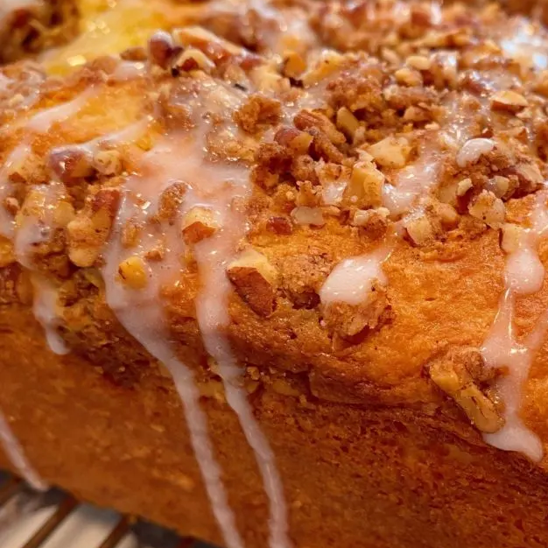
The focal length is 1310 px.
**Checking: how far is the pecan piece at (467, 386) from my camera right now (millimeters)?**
The distance from the camera to the pecan piece at (467, 386) is 215 millimeters.

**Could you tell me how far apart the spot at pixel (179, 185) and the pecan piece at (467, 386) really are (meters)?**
The distance of the spot at pixel (179, 185) from the pecan piece at (467, 386) is about 0.064 meters.

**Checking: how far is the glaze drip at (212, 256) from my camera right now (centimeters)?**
The camera is separated from the glaze drip at (212, 256) by 22.7 centimeters.

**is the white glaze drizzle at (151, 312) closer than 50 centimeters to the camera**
Yes

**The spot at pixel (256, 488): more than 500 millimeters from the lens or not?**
No

